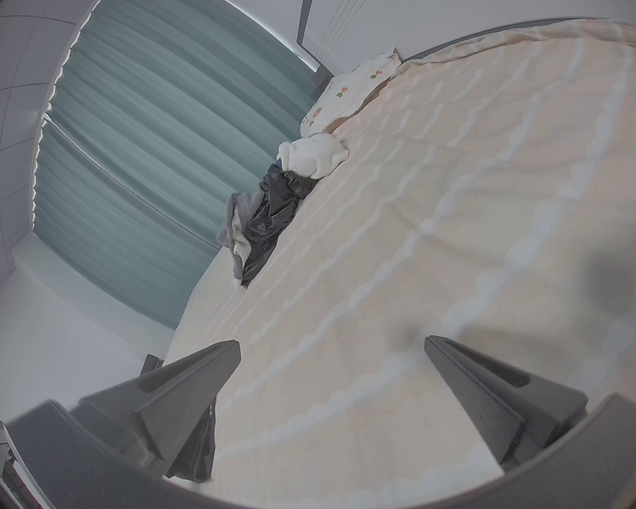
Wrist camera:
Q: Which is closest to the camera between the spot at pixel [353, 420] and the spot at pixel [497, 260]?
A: The spot at pixel [497, 260].
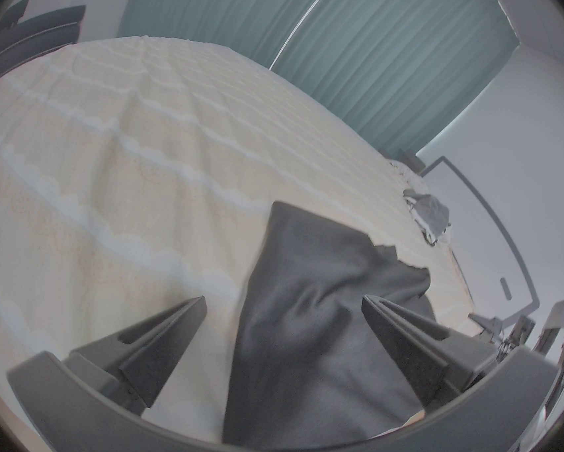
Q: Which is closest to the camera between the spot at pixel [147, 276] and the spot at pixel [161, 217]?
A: The spot at pixel [147, 276].
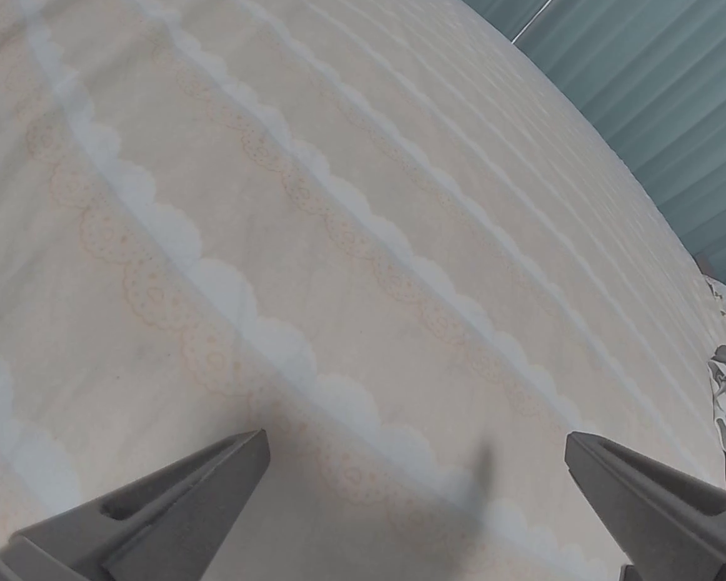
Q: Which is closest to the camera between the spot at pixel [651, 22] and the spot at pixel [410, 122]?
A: The spot at pixel [410, 122].
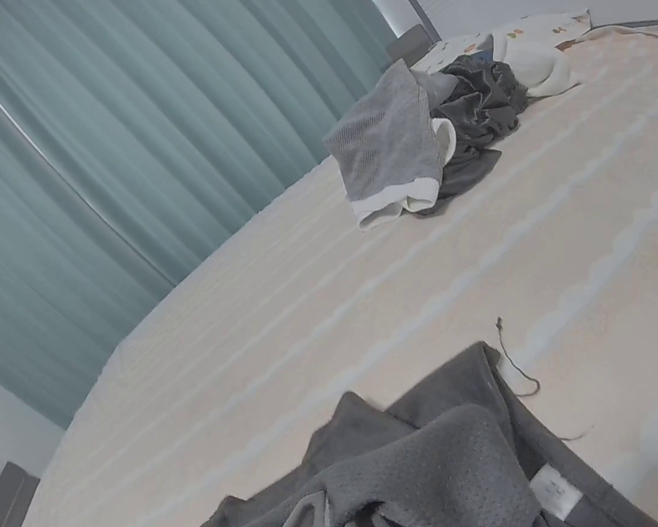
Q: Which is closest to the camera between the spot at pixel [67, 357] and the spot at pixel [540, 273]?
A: The spot at pixel [540, 273].
